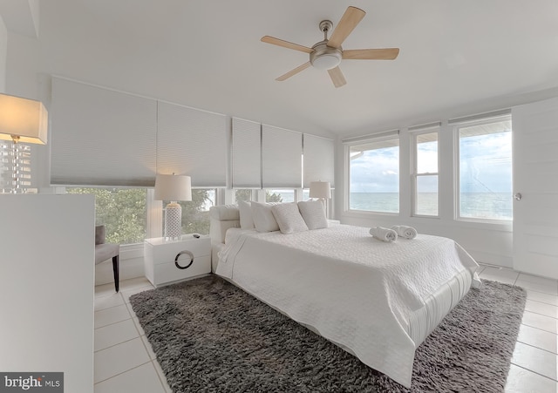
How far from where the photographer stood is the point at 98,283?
109 inches

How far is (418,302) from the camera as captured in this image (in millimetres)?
1535

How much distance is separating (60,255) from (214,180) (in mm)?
2602

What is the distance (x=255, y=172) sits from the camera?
4.06 metres

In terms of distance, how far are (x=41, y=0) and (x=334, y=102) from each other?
363 centimetres

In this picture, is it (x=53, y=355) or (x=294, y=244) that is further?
(x=294, y=244)

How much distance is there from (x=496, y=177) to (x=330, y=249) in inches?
128

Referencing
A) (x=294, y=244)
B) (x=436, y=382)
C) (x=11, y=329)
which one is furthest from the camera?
(x=294, y=244)

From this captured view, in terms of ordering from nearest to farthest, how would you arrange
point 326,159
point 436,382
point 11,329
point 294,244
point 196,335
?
point 11,329, point 436,382, point 196,335, point 294,244, point 326,159

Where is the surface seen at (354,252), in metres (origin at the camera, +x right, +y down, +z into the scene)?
(0.61, 0.45, 1.95)

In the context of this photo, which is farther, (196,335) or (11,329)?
(196,335)

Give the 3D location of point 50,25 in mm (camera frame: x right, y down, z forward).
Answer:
(-2221, -1658, 2346)

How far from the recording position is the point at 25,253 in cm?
98

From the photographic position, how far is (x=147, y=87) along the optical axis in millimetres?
3039

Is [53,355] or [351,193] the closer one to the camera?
[53,355]

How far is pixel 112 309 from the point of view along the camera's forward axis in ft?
7.25

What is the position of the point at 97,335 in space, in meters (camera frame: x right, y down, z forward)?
(-1.37, 1.05, 1.82)

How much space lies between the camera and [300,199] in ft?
15.8

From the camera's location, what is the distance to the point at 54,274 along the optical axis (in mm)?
1027

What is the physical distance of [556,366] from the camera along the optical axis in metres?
1.53

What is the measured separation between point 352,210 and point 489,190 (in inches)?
90.0

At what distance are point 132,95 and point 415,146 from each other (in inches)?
176

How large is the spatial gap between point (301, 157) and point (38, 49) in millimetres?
3729
